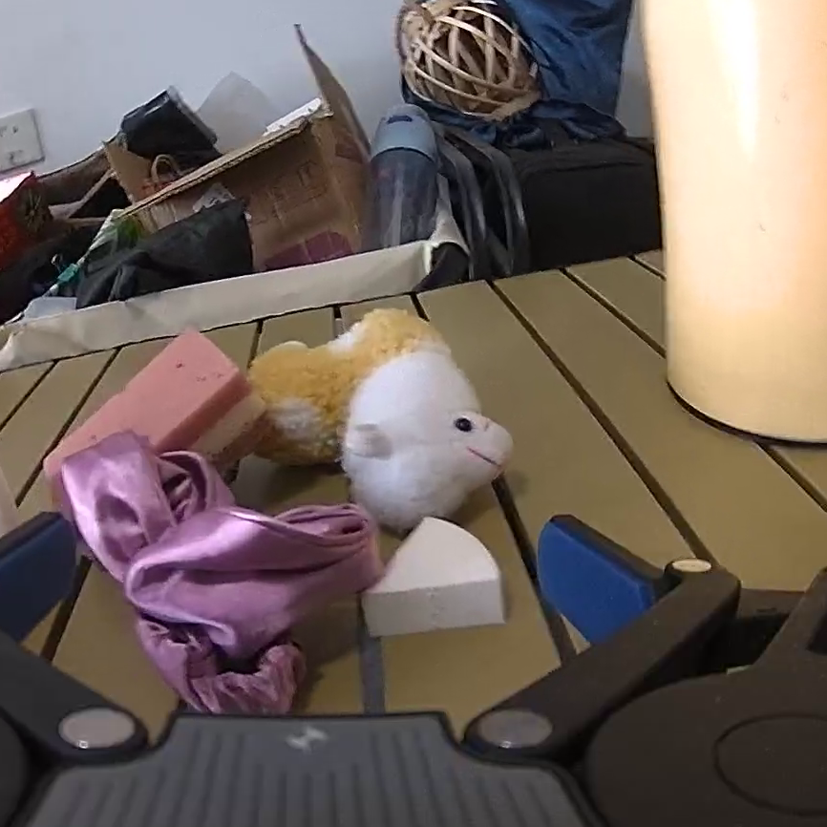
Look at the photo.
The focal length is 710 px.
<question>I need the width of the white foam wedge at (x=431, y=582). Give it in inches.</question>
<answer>1.5 inches</answer>
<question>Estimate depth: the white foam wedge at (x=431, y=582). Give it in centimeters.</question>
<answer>21.2 centimeters</answer>
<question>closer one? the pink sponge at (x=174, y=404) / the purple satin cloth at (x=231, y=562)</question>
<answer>the purple satin cloth</answer>
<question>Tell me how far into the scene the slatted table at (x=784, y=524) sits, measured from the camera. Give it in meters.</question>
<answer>0.213 meters</answer>
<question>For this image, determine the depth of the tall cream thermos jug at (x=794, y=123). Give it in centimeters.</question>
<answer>21.3 centimeters</answer>
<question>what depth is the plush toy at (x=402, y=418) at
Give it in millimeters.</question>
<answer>259 millimeters</answer>
